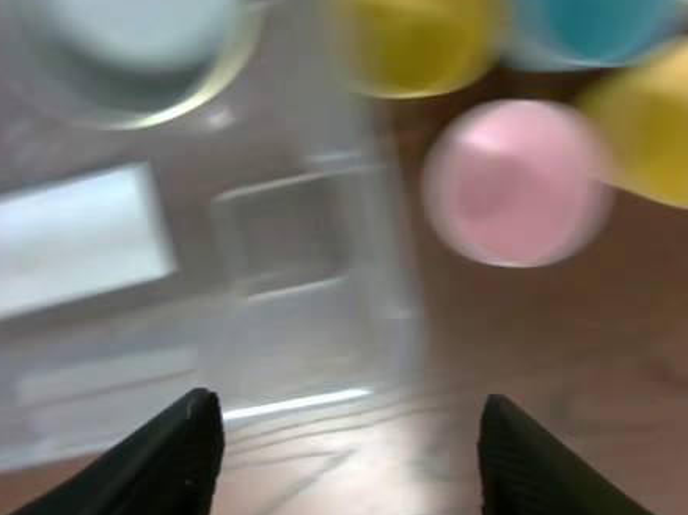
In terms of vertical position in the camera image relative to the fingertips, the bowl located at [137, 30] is further up.
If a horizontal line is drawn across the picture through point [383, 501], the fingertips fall above it.
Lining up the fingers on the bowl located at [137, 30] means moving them 121 millimeters left and 64 millimeters up.
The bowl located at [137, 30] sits 292 millimeters from the camera.
